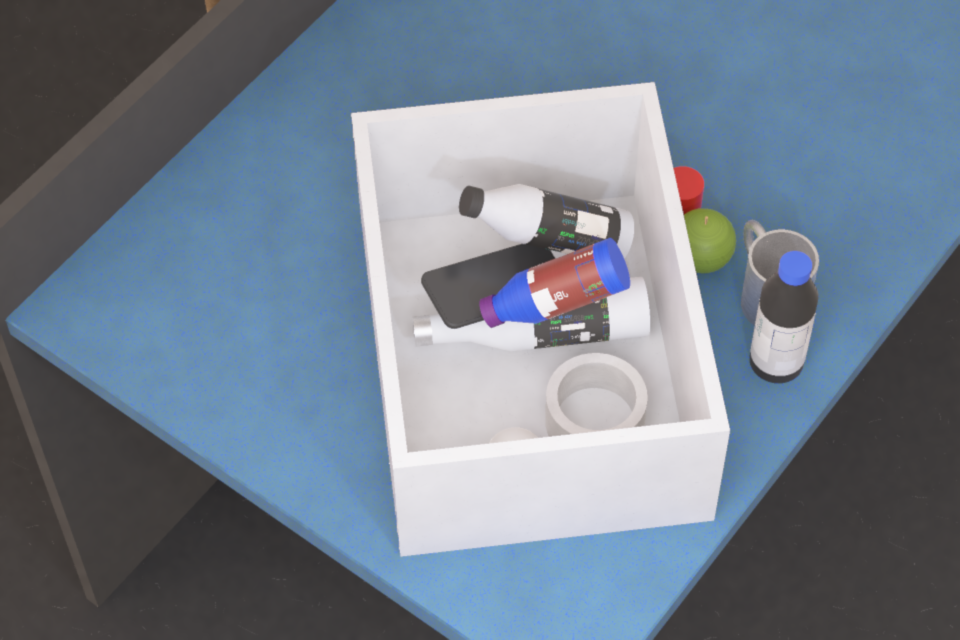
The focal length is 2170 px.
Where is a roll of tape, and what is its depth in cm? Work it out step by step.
Location: (599, 377)
Edge pixels: (546, 397), (645, 386)
Size in the image = √((645 - 546)² + (397 - 386)²) = 100 px
Actual size ≈ 9.6 cm
Depth = focal length × actual size / size in the image = 2170 × 9.6 / 100 = 208.3 cm
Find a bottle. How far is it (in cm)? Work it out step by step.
Location: (547, 218)
Edge pixels: (460, 199), (632, 240)
Size in the image = √((632 - 460)² + (240 - 199)²) = 177 px
Actual size ≈ 17.9 cm
Depth = focal length × actual size / size in the image = 2170 × 17.9 / 177 = 219.5 cm
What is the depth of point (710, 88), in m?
2.356
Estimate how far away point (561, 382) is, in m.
2.099
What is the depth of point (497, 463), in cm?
192.4
